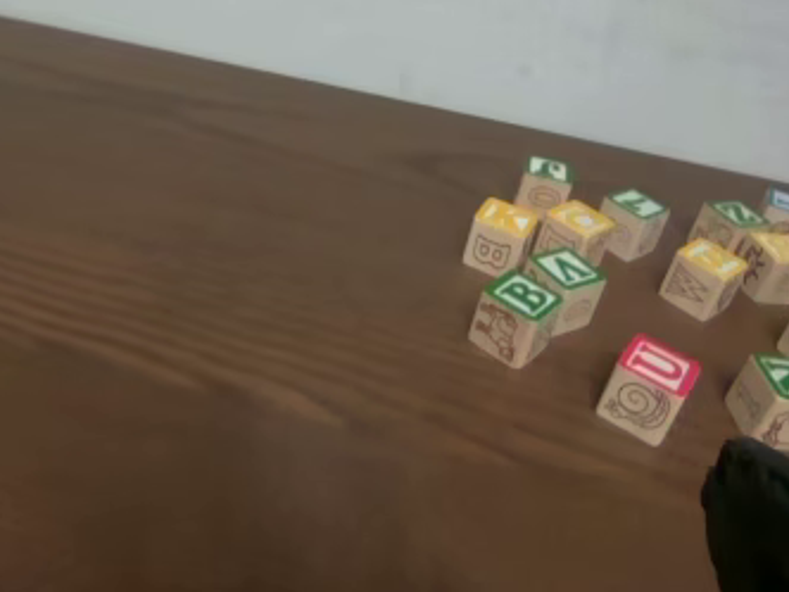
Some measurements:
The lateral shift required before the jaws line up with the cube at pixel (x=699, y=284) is 199 mm to the right.
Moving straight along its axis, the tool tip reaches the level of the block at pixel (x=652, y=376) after 193 mm.
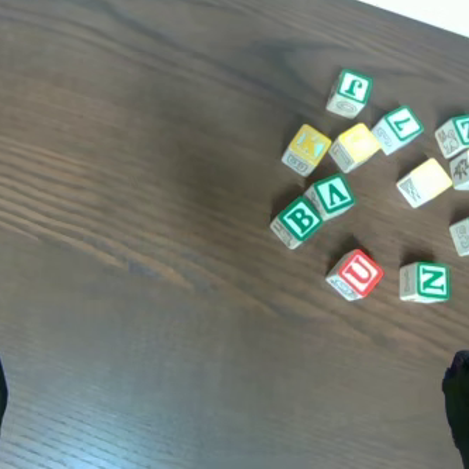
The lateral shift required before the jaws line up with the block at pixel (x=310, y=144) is 79 mm to the right.
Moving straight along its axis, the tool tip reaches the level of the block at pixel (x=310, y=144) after 322 mm.
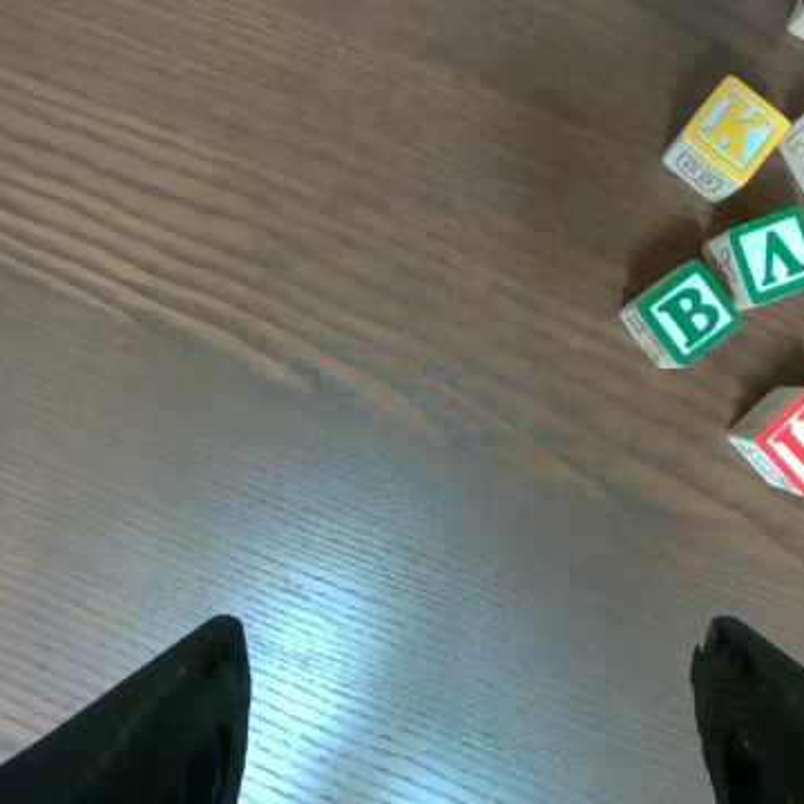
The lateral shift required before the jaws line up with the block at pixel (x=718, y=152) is 93 mm to the right.
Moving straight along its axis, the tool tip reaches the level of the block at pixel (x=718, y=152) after 211 mm.
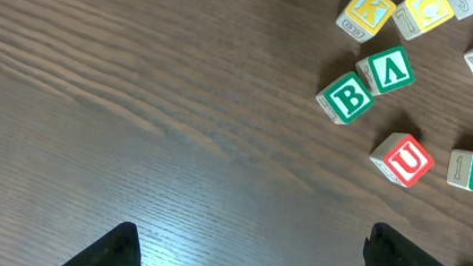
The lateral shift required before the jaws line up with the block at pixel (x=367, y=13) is 89 mm to the right.
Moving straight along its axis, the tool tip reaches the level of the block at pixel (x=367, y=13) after 216 mm.
